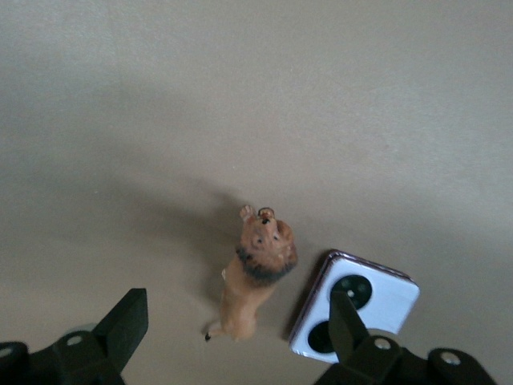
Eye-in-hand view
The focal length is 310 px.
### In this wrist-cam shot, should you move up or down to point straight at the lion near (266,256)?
up

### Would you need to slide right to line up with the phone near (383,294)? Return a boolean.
True

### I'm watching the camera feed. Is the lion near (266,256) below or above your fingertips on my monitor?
Above

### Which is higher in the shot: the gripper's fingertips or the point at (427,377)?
The gripper's fingertips

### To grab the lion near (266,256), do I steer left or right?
right

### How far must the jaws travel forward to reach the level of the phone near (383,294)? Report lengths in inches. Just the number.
2.0

